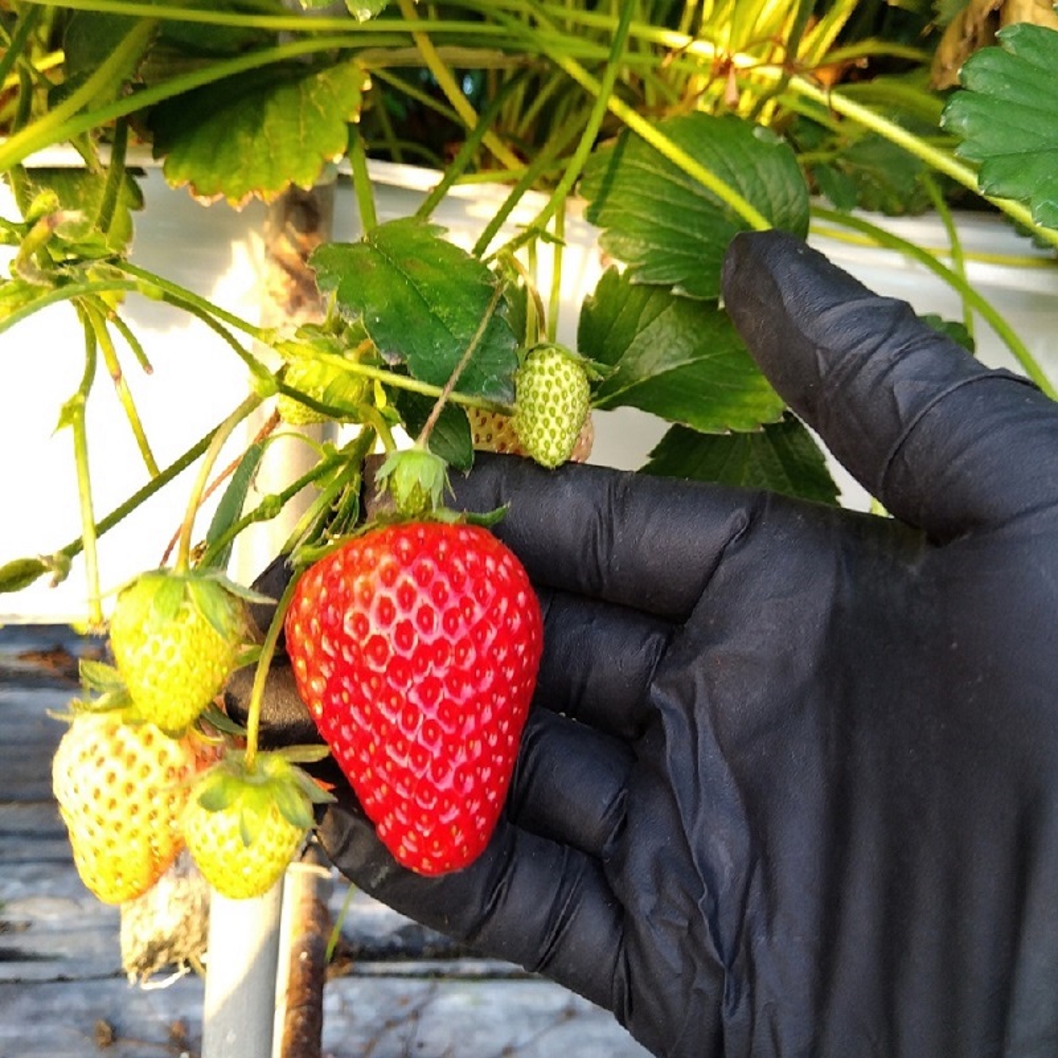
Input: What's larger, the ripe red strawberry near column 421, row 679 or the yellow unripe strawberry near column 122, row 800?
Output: The ripe red strawberry.
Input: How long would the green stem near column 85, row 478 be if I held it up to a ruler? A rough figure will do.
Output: 6 cm.
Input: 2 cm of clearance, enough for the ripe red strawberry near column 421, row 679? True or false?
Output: False.
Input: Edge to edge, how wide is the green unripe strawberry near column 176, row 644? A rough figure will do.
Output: 3 cm.
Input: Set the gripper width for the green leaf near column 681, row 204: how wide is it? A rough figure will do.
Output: 4 cm.
